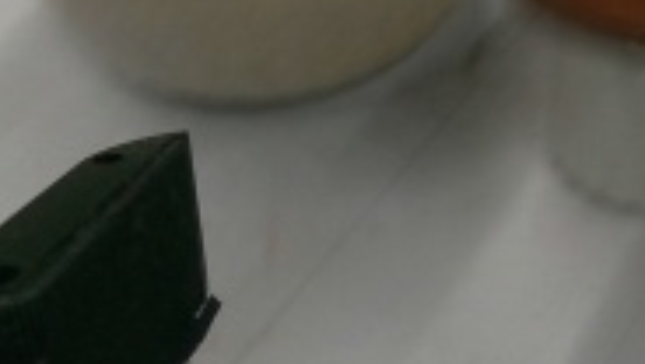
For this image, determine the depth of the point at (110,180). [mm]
Approximately 90 mm.

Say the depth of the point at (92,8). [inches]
9.9 in.

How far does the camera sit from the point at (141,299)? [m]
I'd estimate 0.089 m.

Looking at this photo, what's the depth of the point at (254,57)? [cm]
That's 25.0 cm.

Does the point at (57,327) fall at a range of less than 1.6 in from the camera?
no

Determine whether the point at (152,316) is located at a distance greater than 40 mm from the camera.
yes

